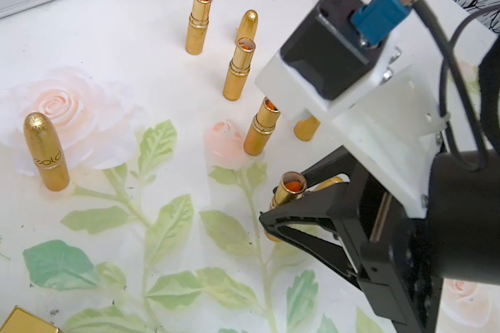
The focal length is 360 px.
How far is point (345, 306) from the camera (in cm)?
26.9
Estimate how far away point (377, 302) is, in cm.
16.8
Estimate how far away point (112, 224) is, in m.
0.267
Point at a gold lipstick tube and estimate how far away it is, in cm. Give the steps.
Location: (240, 60)
Endpoints: (231, 100), (246, 38)
Span in pixels = √((246 - 231)² + (100 - 38)²) = 64 px
Real span ≈ 5.7 cm
Distance = focal length · real span / span in pixels = 360 · 5.7 / 64 = 32.1 cm
